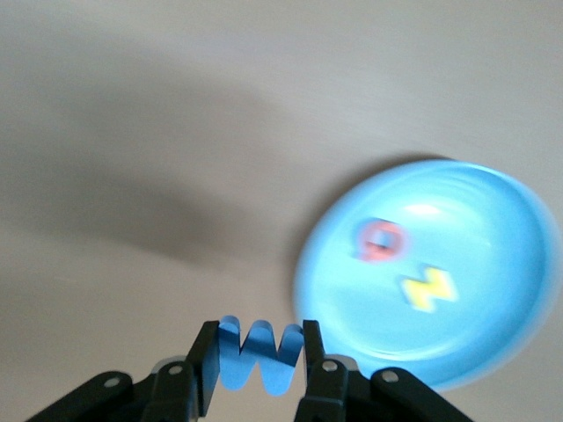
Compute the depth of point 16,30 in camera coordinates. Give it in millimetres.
Approximately 210mm.
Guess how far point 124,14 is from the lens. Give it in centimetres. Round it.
Point 124,14 sits about 21cm away.
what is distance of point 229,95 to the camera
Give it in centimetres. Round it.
The depth is 23cm.
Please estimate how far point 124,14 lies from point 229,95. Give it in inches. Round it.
They're about 3in apart.
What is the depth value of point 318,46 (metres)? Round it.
Approximately 0.23m.
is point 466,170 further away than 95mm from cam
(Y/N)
Y
